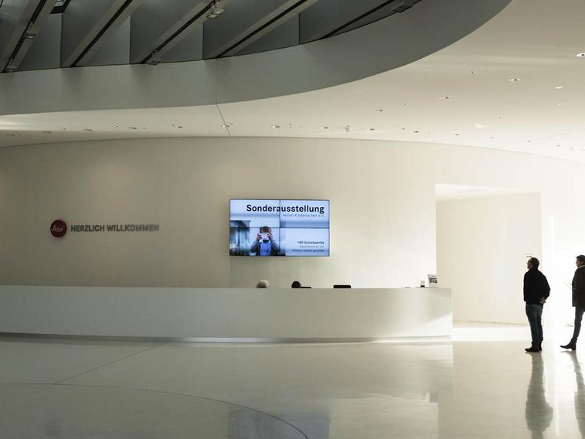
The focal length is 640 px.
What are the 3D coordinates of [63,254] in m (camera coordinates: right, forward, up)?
(-5.01, 14.02, -0.77)

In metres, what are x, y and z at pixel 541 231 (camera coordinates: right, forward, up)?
(5.95, 15.17, -0.29)

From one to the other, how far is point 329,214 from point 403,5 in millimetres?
5932

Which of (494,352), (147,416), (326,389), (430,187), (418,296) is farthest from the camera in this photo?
(430,187)

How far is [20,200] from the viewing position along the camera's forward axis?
14424mm

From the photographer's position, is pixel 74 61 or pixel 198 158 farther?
pixel 198 158

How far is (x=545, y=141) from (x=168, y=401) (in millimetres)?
10400

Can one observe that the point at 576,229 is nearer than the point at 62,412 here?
No

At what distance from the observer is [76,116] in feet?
38.8

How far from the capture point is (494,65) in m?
8.27

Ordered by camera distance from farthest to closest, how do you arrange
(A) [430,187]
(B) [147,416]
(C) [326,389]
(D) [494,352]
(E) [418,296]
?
(A) [430,187] → (E) [418,296] → (D) [494,352] → (C) [326,389] → (B) [147,416]

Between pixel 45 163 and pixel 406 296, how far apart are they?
8497mm

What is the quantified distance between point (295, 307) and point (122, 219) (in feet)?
15.6

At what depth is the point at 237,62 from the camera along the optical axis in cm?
1087

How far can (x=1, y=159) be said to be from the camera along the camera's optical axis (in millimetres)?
14703

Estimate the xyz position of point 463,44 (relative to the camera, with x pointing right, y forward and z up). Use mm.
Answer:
(2041, 7596, 2092)

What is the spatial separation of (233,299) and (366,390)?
5.02 m

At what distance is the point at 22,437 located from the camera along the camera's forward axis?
4606 mm

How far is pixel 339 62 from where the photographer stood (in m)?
9.63

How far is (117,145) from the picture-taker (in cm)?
1401

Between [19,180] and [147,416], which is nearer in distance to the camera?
[147,416]

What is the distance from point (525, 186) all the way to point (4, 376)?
1206 centimetres

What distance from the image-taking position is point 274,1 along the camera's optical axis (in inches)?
352
